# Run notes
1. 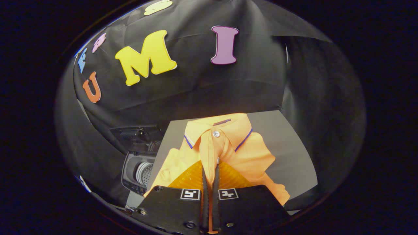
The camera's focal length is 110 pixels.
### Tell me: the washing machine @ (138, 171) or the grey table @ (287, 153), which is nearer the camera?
grey table

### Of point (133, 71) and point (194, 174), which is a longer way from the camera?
point (133, 71)

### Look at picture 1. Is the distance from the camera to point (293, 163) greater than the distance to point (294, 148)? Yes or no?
no

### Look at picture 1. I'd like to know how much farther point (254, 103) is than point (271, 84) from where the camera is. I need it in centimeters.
10.5

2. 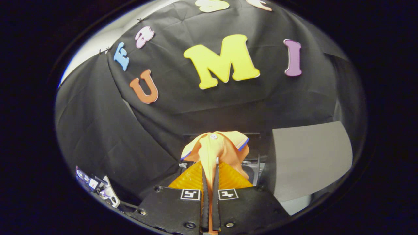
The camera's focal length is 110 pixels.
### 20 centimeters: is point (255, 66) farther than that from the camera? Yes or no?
yes

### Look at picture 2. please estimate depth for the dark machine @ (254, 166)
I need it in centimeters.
42.6

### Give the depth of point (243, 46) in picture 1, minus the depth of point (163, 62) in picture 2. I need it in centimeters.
-9.2

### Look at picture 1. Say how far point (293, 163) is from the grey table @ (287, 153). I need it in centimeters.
3.0

